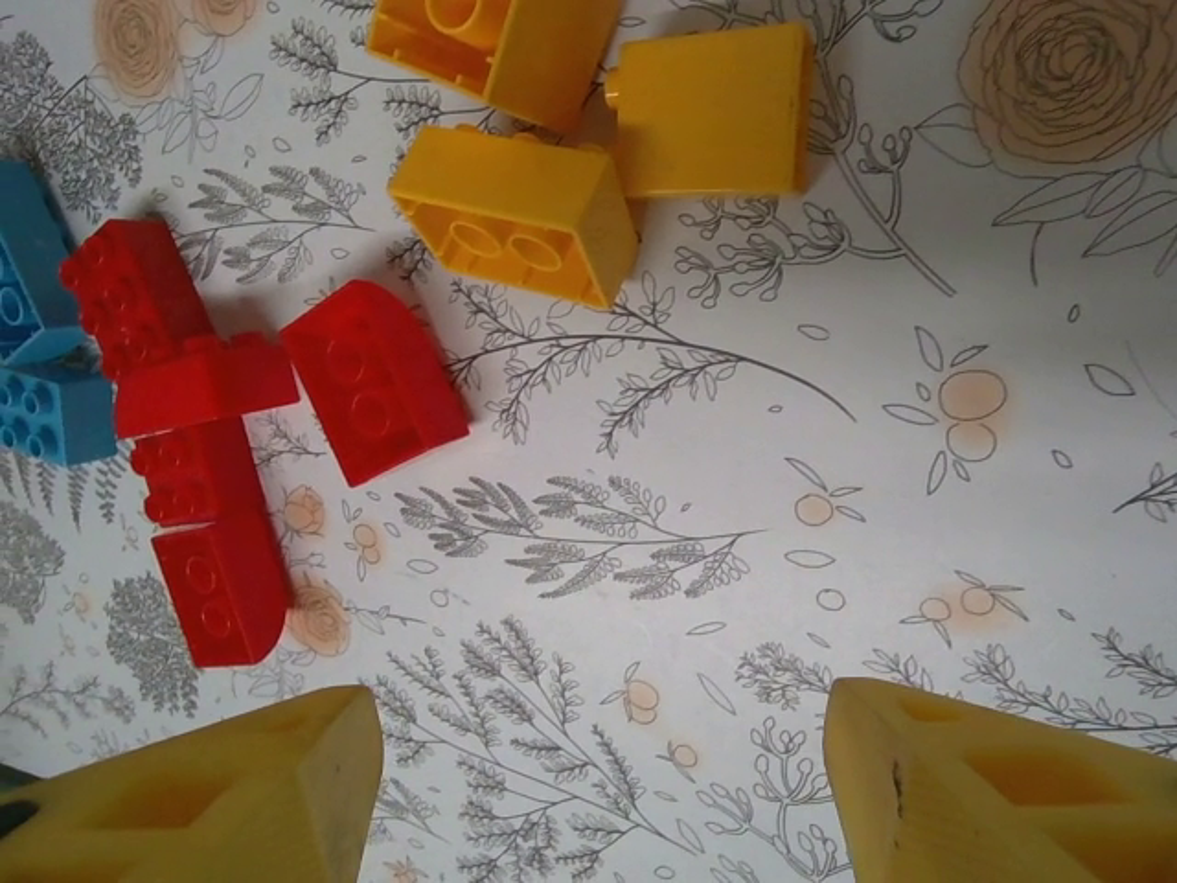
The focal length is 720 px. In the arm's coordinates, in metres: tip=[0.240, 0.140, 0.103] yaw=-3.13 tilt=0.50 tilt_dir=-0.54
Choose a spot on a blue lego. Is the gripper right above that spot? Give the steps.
Blue lego: pixel (26, 350)
Spot straight below the gripper: (758, 519)
Gap right in the image ~ -0.252 m
Gap up in the image ~ 0.041 m
Image right, in the arm's axes = (cos(yaw), sin(yaw)) = (cos(-3.13), sin(-3.13)) = (-1.000, -0.012)
Image up, in the arm's axes = (-sin(yaw), cos(yaw)) = (0.012, -1.000)
Move = gap right * image right + gap up * image up = -0.252 * (-1.000, -0.012) + 0.041 * (0.012, -1.000) = (0.252, -0.038) m
Goal = tip + move = (0.240, 0.140) + (0.252, -0.038) = (0.492, 0.102) m
Distance to move = sqrt(0.252**2 + (-0.038)**2) = 0.255 m
Lined up (within 0.02 m)? 0.255 >= 0.02, so no
